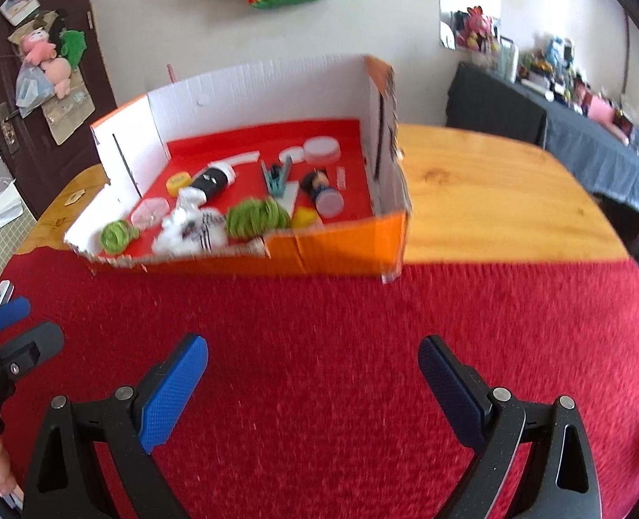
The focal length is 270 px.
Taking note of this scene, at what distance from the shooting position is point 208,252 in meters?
0.126

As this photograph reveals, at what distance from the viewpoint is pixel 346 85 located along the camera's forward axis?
247 mm

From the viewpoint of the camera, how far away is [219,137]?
0.974ft

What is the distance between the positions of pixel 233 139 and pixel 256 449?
0.321 metres

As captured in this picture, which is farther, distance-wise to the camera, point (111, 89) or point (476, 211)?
point (111, 89)

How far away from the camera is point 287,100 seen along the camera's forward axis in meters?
0.268

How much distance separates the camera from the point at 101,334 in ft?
0.490

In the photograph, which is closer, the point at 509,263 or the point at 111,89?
the point at 509,263

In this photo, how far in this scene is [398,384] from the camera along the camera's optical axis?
125 mm

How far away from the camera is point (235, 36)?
0.851 m

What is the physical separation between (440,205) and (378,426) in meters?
0.192

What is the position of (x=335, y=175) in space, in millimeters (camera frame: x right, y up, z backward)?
(16, 81, -250)

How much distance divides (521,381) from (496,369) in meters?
0.021

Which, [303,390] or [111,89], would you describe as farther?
[111,89]

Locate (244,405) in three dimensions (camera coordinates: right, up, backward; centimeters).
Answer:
(-3.9, -7.7, -12.3)

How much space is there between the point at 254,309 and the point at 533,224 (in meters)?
0.264

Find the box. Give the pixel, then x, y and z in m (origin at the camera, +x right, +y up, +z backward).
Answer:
[335,249], at (0.008, 0.005, -0.138)

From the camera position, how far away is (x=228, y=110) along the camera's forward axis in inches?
10.86
